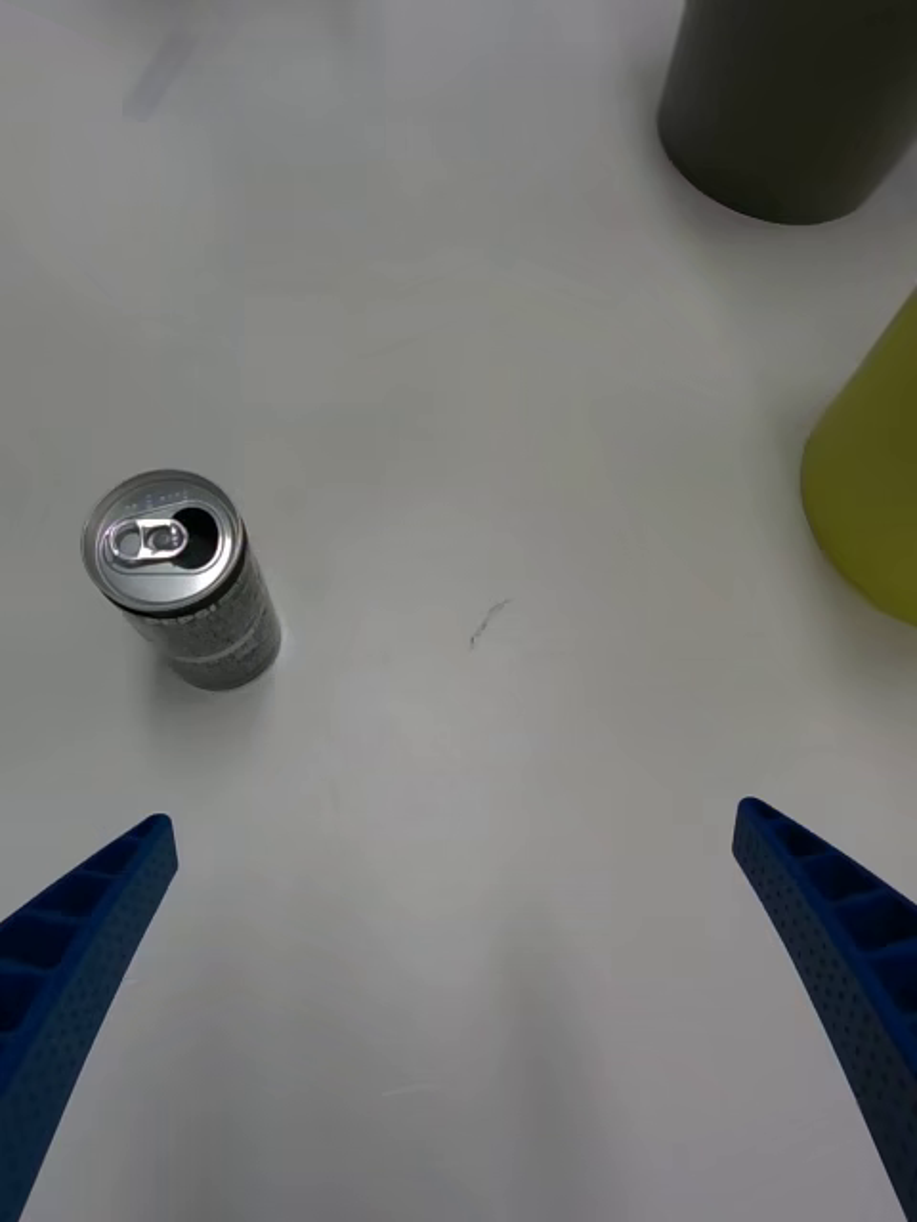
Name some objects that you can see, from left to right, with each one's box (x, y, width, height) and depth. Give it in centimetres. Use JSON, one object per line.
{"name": "silver aluminum can", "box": [82, 470, 199, 219], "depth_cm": 24.7}
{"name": "dark gray cup", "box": [659, 0, 258, 223], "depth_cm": 41.2}
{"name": "yellow-green cup", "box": [802, 292, 115, 332], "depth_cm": 35.1}

